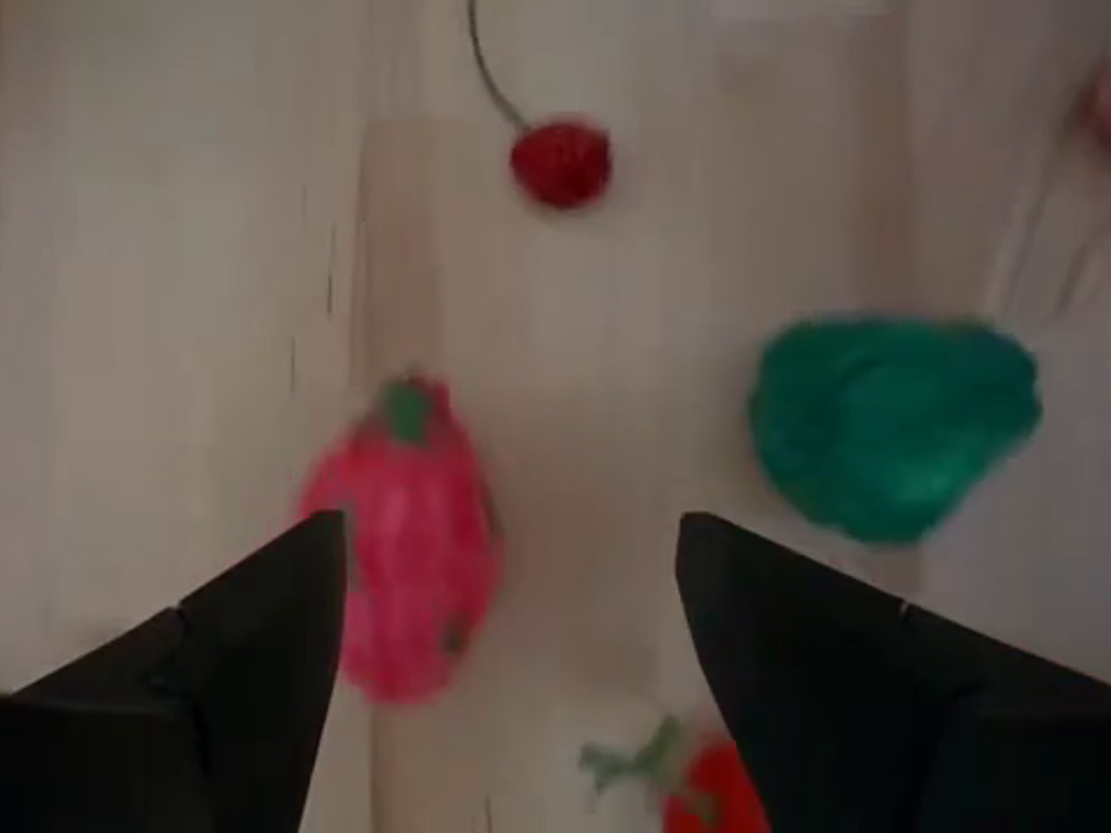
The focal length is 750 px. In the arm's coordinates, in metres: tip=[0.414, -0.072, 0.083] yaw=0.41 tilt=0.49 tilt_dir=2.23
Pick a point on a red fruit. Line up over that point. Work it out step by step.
Red fruit: pixel (396, 475)
Going straight down, the gripper lands at: (528, 539)
Gap right in the image ~ -0.024 m
Gap up in the image ~ 0.014 m
Image right, in the arm's axes = (cos(yaw), sin(yaw)) = (cos(0.41), sin(0.41)) = (0.917, 0.399)
Image up, in the arm's axes = (-sin(yaw), cos(yaw)) = (-0.399, 0.917)
Move = gap right * image right + gap up * image up = -0.024 * (0.917, 0.399) + 0.014 * (-0.399, 0.917) = (-0.028, 0.003) m
Goal = tip + move = (0.414, -0.072) + (-0.028, 0.003) = (0.386, -0.069) m
Length of the move = sqrt((-0.028)**2 + 0.003**2) = 0.028 m
Lined up before moving (within 0.02 m)? 0.028 >= 0.02, so no
